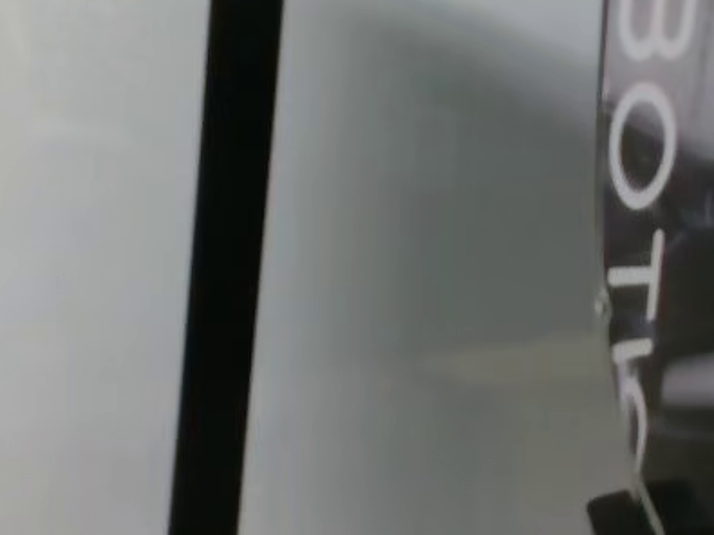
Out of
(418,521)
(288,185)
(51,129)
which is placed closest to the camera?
(51,129)

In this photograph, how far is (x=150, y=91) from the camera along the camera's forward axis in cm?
20.1

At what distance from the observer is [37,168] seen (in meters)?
0.191

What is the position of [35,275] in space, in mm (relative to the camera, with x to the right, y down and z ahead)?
(-57, 2, 194)

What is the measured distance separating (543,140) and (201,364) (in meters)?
0.101

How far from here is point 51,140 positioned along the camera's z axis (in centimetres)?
19.2

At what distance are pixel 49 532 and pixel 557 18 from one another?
159mm

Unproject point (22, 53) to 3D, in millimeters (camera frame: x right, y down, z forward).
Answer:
(-56, -36, 186)

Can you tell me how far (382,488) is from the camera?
249 millimetres

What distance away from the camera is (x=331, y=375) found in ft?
0.777

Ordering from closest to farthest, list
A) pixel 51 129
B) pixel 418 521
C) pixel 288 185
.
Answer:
pixel 51 129 < pixel 288 185 < pixel 418 521

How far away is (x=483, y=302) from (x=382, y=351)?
1.23 inches

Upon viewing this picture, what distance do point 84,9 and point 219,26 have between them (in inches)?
1.02

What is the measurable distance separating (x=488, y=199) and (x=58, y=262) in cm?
10.4

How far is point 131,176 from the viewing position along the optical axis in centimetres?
20.1

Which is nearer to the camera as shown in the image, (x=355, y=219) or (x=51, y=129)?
(x=51, y=129)

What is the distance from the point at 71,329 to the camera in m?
0.200

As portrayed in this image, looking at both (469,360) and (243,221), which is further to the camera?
(469,360)

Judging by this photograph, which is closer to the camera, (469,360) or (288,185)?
(288,185)

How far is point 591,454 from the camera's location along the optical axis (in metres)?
0.289

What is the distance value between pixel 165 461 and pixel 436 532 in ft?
0.254

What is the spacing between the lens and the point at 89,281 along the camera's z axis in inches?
7.89

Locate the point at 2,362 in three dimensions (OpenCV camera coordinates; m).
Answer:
(-0.062, 0.017, 0.194)
